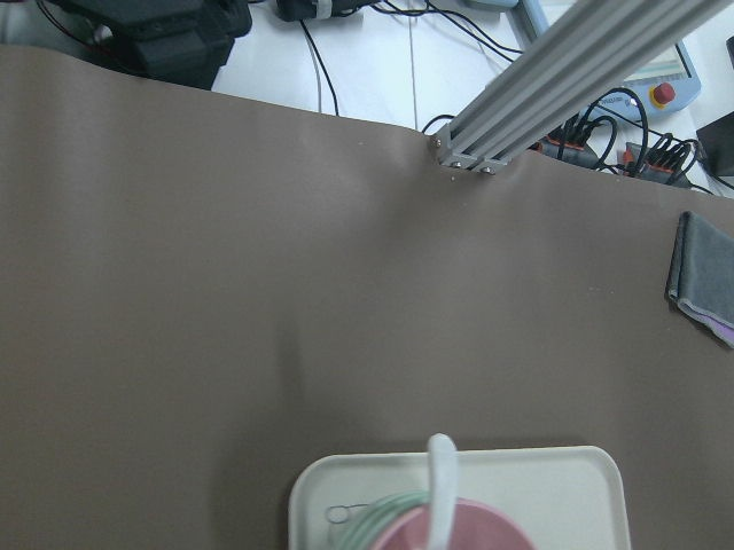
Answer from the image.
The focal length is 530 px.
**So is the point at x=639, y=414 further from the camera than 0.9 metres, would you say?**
No

